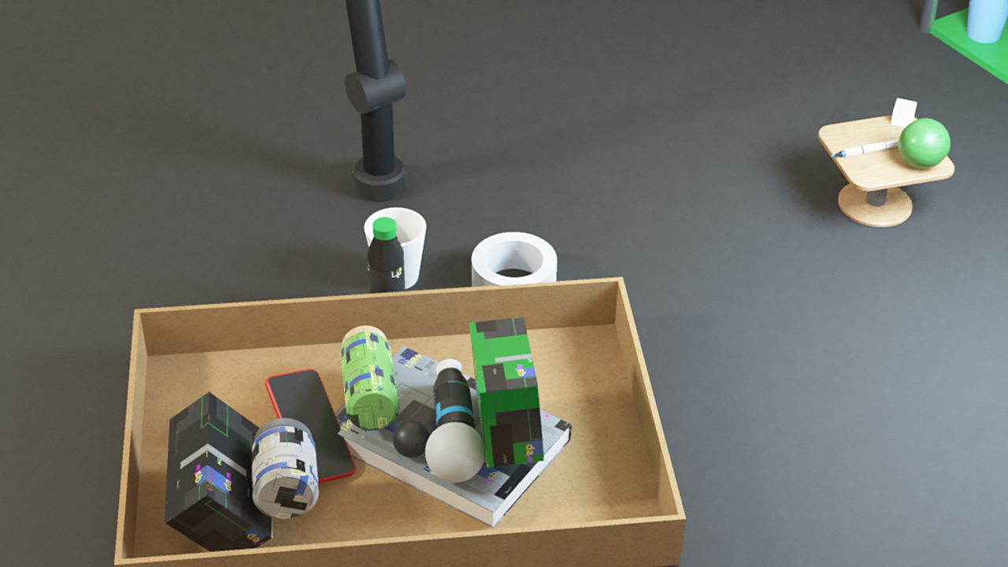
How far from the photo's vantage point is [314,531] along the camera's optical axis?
1.85m

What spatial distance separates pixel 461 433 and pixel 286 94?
33.52 inches

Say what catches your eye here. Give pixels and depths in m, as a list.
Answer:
- jar [368, 379]: 1.895 m
- ball [410, 439]: 1.873 m

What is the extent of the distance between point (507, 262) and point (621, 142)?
0.33m

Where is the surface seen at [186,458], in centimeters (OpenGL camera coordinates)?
(-34.4, -19.0, -180.2)

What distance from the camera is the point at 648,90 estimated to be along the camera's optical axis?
2526 millimetres

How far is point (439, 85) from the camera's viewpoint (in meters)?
2.53

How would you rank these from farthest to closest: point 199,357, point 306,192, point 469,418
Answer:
point 306,192 → point 199,357 → point 469,418

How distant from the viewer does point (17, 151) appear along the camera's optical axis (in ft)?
7.84

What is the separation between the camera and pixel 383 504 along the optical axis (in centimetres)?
188.2

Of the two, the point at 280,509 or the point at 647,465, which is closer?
the point at 280,509

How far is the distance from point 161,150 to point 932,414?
113.6cm

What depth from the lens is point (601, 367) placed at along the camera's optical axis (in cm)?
205.8

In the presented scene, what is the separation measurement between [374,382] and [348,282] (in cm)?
31.7

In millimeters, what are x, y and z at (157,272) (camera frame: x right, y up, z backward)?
(-455, 15, -2190)

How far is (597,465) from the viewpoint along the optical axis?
76.04 inches

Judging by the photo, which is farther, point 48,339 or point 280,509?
point 48,339

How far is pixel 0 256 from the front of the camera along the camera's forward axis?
7.253 feet
